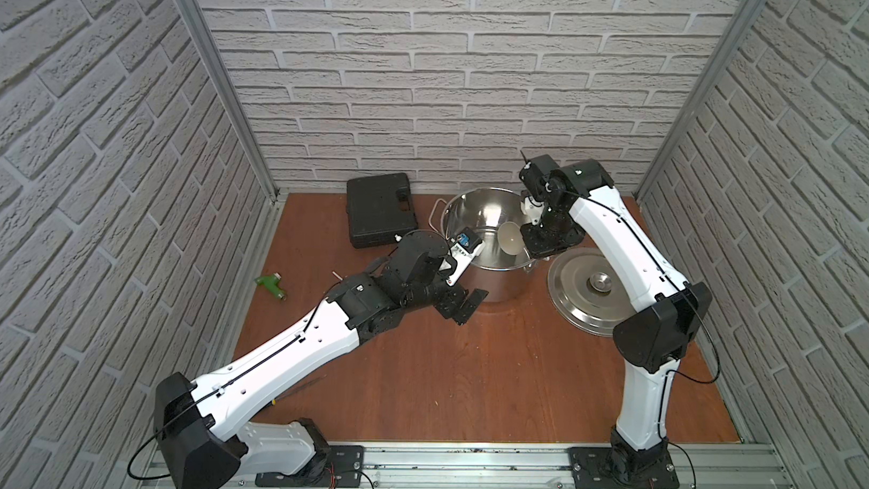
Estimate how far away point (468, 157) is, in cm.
116.3
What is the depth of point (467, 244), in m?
0.607
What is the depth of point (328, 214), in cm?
117.1
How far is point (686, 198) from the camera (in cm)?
105.0
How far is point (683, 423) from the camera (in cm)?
81.6
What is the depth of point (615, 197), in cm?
57.6
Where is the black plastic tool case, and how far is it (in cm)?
(372, 201), 114.9 cm
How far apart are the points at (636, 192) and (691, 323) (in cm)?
84.1
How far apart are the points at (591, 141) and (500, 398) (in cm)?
74.9
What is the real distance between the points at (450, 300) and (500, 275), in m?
0.357
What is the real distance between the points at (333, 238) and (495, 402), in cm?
61.7
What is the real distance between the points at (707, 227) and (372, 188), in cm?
91.0
